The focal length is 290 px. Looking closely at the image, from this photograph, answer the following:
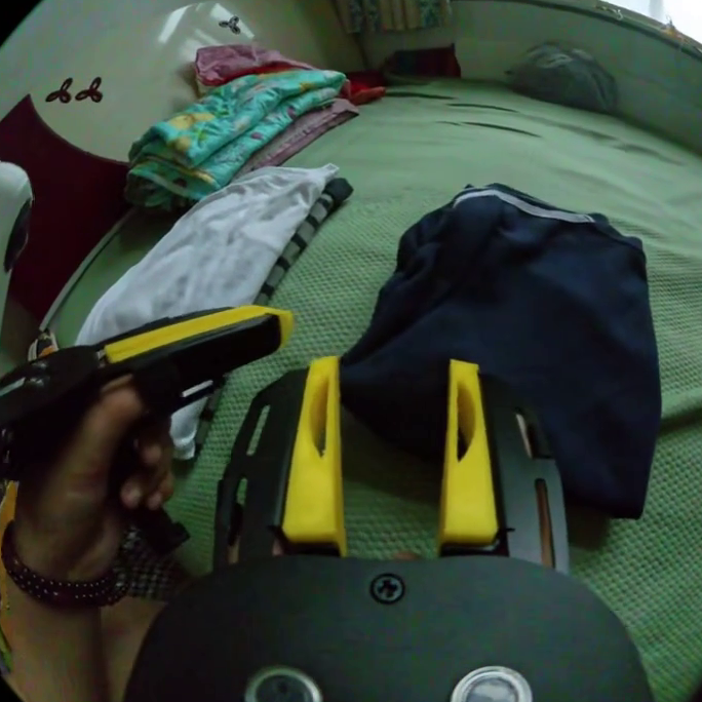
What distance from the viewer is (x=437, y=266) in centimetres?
20.4

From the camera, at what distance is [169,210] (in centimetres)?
54.5

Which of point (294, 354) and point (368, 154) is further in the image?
point (368, 154)

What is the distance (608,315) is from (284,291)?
313mm

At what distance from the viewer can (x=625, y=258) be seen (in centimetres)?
19.1

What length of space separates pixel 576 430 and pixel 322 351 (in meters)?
0.213

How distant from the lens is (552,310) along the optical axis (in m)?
0.196

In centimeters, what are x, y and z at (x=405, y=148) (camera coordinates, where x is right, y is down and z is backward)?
(9.0, -39.0, -46.9)

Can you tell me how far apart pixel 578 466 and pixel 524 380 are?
74mm

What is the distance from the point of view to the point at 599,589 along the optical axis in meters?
0.103

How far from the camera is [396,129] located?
21.67 inches

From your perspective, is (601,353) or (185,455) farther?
(185,455)

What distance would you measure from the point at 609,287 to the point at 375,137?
1.903ft

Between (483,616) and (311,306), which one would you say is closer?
(483,616)

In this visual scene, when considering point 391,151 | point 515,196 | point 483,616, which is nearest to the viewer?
point 483,616

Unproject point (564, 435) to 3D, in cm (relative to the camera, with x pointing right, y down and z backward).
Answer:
(14.5, 5.7, -15.4)

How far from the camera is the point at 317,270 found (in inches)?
12.18

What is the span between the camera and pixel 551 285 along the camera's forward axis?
0.203 metres

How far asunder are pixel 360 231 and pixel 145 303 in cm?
27.3

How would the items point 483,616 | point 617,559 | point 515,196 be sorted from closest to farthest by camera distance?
point 483,616
point 617,559
point 515,196

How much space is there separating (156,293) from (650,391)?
0.499 m

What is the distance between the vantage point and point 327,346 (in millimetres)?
255

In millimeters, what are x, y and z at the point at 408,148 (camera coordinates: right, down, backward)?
(95, -388, -466)
